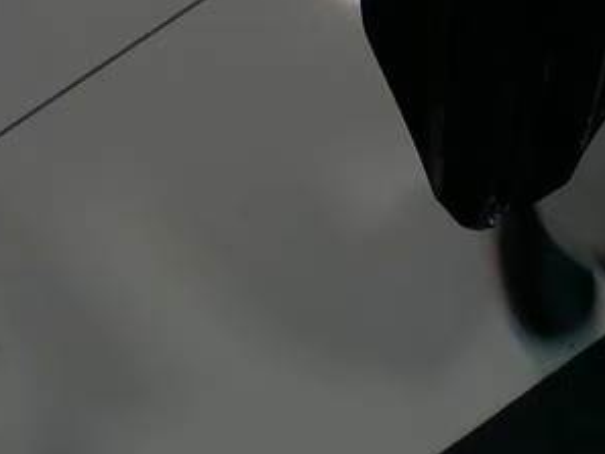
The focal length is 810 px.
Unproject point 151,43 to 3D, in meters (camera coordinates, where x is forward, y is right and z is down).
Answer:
(0.675, -0.115, -0.141)

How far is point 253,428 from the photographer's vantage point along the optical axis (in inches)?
23.59

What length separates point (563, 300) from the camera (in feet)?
1.900

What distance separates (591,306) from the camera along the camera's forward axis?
574mm

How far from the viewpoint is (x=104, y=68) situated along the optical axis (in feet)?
2.230

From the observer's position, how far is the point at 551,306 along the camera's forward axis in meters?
0.580

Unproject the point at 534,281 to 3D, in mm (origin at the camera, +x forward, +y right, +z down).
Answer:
(586, 172, 40)

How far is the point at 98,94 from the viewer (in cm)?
67.5

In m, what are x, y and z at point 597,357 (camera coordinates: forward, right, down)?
(0.561, 0.214, 0.094)

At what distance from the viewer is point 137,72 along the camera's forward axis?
2.206 ft

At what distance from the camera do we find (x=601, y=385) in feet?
1.824

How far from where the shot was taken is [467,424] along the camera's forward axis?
571 mm
